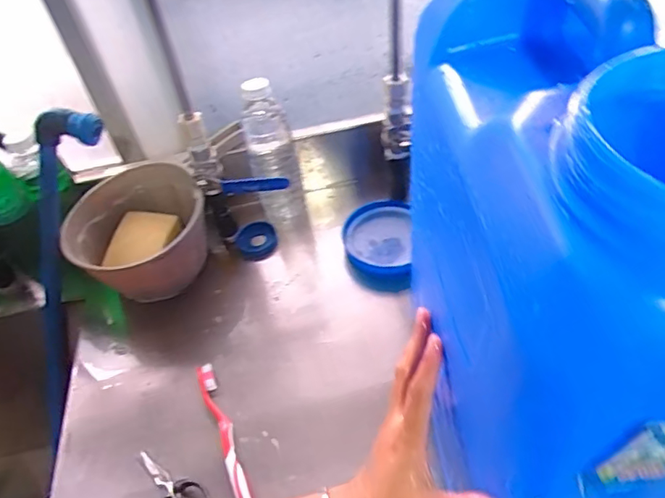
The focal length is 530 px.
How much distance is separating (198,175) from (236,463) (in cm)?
33.5

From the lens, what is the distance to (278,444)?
1.866ft

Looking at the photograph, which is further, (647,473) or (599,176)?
(647,473)

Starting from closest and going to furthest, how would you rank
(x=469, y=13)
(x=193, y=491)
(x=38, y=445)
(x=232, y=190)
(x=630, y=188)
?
(x=630, y=188) → (x=469, y=13) → (x=193, y=491) → (x=232, y=190) → (x=38, y=445)

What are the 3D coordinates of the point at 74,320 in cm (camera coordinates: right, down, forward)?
(-35.5, 9.8, 74.7)

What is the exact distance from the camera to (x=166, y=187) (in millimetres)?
755

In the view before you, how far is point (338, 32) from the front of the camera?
2.474ft

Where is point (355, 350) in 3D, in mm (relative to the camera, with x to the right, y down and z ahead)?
(27, 119, 626)

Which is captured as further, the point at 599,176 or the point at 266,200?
the point at 266,200

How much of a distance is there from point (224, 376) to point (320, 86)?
17.82 inches

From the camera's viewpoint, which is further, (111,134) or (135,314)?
(111,134)

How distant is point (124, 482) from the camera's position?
22.36 inches

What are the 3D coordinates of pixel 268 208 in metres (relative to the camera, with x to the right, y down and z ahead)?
(-0.095, -0.061, 0.793)

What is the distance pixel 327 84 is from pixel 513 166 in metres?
0.604

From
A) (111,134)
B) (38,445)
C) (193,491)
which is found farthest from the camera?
(38,445)

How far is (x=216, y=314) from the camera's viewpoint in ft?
2.267

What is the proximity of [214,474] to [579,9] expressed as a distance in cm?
52.2

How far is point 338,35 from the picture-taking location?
75.7 centimetres

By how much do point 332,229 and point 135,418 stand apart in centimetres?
39.1

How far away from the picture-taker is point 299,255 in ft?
2.561

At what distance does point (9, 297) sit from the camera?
30.33 inches

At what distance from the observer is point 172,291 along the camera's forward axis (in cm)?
71.6

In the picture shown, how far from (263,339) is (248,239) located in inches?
6.55
